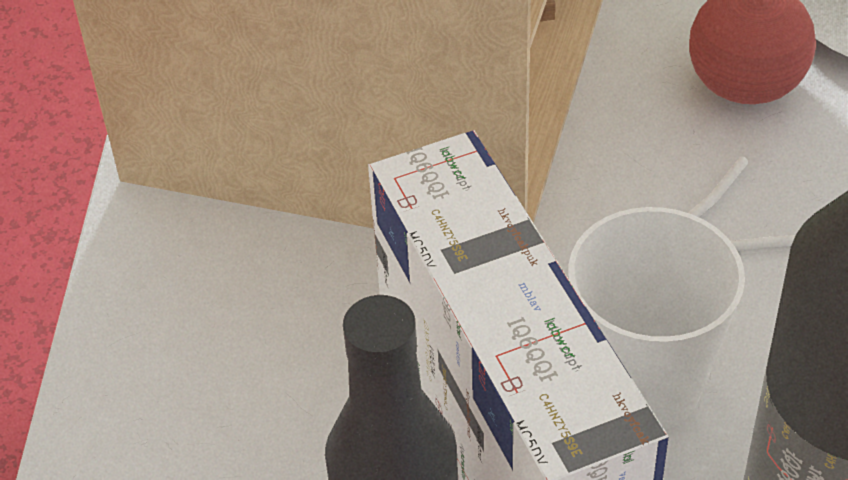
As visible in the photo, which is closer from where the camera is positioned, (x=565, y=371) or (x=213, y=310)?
(x=565, y=371)

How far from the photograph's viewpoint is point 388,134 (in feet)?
3.10

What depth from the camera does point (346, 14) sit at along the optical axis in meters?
0.88

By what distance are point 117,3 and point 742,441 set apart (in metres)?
0.43

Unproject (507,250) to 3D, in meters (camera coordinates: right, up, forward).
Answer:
(0.040, -0.005, 0.792)

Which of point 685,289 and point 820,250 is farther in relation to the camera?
point 685,289

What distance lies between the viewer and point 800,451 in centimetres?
72.3

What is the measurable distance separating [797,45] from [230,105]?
14.00 inches

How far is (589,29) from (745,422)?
0.33m

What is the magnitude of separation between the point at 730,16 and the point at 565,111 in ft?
0.40

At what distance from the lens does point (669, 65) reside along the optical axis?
1.10 m

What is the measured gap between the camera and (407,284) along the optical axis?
83.8cm

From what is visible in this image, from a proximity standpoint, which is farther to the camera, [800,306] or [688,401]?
[688,401]

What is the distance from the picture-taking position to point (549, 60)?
1098 mm

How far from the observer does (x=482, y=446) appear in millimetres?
797

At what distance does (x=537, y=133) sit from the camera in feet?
3.46

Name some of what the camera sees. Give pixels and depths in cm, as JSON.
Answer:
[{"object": "cup", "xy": [660, 297], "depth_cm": 92.0}]

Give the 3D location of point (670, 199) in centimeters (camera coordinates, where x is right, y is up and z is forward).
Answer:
(15.4, 2.5, 102.1)
